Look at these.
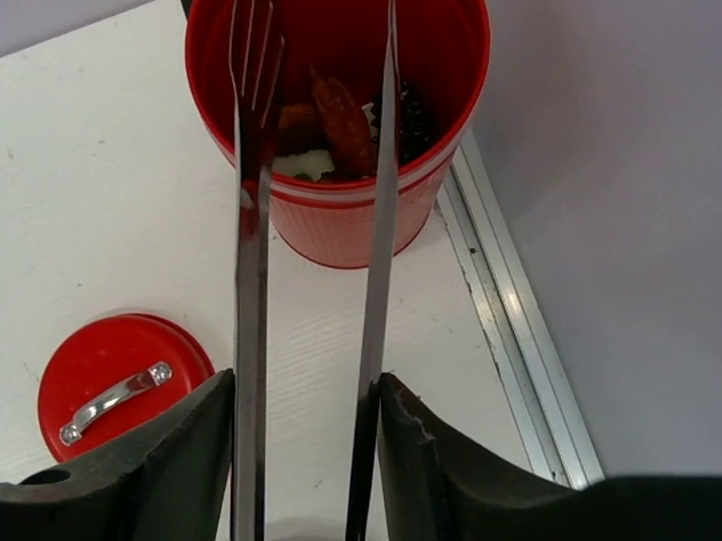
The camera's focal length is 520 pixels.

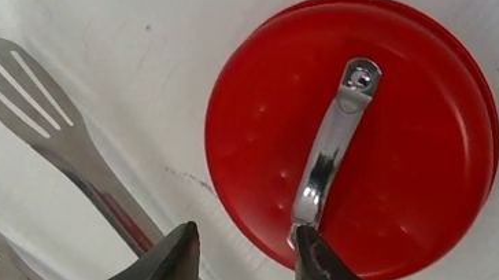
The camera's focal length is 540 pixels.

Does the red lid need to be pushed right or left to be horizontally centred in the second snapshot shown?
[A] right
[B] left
B
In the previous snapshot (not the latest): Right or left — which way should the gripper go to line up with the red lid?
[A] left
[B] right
A
